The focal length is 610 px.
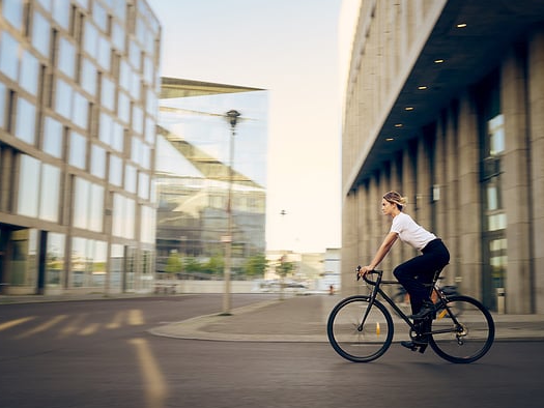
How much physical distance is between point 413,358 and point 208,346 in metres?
3.16

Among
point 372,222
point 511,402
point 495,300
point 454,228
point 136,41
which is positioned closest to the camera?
point 511,402

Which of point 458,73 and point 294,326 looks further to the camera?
point 458,73

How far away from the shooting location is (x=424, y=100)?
81.4 ft

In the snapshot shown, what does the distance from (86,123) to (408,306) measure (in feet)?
147

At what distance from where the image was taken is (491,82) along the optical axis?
21277 millimetres

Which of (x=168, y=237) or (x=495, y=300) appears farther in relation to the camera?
(x=168, y=237)

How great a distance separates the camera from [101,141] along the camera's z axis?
50.5m

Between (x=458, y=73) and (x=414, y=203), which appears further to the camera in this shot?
(x=414, y=203)

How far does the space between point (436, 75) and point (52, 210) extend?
29996mm

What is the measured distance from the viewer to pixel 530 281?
56.4 feet

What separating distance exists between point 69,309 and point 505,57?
57.2 feet

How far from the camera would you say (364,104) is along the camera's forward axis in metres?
39.0

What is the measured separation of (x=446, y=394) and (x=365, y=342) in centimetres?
205

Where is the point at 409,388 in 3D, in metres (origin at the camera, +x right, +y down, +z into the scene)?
(1.17, 1.57, 5.13)

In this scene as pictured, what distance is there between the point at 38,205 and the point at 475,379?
3878 cm

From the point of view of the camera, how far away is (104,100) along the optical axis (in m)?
51.3

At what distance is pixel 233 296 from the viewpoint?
52119 mm

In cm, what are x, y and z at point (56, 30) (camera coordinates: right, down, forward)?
(-1500, -1208, 4278)

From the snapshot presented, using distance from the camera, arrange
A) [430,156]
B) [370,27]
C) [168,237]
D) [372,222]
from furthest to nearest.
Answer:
[168,237]
[372,222]
[370,27]
[430,156]

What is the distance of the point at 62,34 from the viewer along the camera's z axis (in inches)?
1721

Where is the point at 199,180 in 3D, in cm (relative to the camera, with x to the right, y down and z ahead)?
(-861, -277, 7250)

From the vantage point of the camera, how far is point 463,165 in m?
22.6
